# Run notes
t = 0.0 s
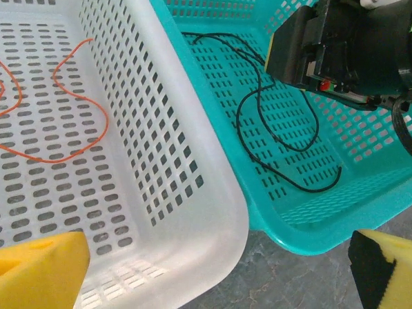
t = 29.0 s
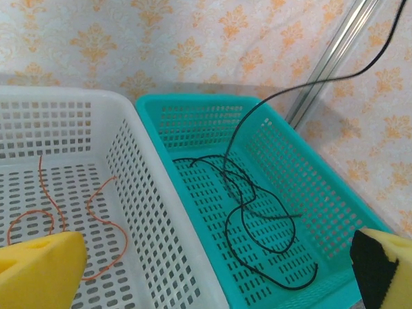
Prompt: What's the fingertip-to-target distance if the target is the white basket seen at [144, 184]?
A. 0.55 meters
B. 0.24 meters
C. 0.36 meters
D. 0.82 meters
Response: B

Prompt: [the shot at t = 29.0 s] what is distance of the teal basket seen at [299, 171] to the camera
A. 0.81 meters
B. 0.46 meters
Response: B

